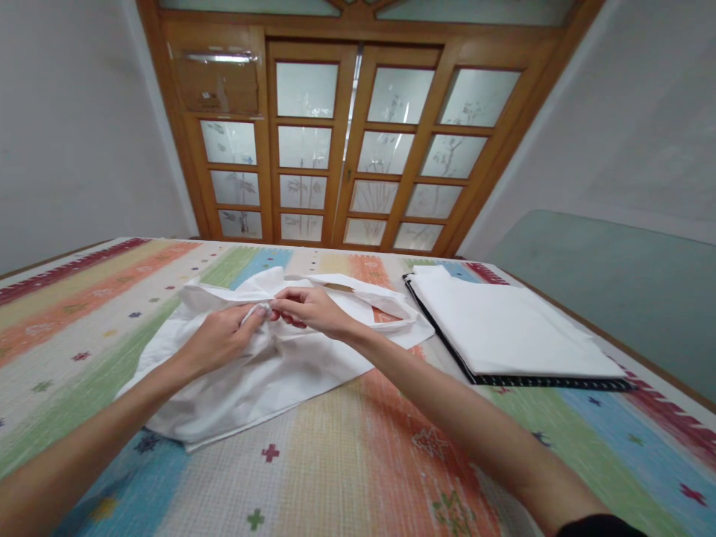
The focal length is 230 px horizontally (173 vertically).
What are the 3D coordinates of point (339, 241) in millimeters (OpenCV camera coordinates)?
(-209, -376, 2400)

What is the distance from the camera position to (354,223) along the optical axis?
7.584 ft

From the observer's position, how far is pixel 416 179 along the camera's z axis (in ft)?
6.79

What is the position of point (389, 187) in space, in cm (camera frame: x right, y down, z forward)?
(25.2, -93.0, 209.0)

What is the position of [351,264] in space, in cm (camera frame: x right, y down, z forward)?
(-2.7, -1.7, 78.6)

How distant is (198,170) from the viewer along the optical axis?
67.68 inches

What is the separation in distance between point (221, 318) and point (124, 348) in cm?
28.4

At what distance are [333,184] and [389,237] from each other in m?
0.86

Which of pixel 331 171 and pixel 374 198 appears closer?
pixel 331 171

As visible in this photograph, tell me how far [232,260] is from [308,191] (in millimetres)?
1579

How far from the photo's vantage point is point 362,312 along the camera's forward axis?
0.54 m

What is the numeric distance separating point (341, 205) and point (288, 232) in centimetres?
62.5

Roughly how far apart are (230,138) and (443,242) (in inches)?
88.51

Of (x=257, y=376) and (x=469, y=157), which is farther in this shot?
(x=469, y=157)

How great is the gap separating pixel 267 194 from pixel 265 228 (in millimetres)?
450

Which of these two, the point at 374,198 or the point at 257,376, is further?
the point at 374,198

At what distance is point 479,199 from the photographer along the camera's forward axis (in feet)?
7.24

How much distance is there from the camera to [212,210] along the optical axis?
1.99m

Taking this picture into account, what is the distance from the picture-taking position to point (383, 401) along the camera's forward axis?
0.35 meters

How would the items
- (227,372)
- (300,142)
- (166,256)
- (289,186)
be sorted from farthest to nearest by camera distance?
(289,186)
(300,142)
(166,256)
(227,372)

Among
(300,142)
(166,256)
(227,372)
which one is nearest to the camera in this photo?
(227,372)

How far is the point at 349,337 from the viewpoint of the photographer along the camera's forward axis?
0.950 feet

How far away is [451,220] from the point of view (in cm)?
230.5
